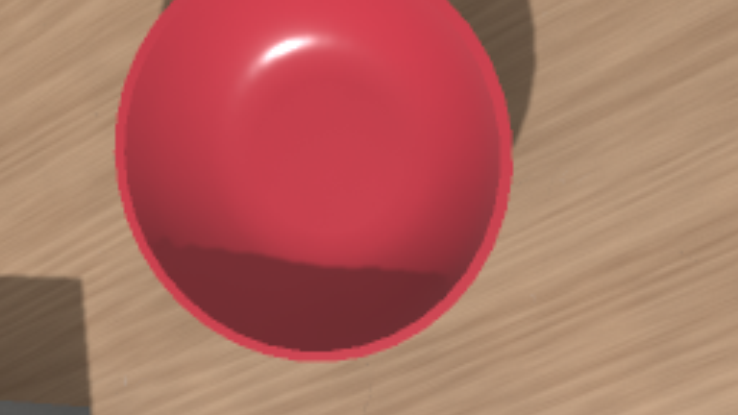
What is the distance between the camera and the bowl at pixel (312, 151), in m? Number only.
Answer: 0.270
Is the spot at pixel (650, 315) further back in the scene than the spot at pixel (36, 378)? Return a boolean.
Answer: False
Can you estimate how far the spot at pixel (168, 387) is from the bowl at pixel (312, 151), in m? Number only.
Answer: 0.090
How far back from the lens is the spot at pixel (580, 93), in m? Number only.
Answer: 0.256
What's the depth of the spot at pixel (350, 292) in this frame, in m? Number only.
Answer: 0.266
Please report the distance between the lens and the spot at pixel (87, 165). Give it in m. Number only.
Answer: 0.290
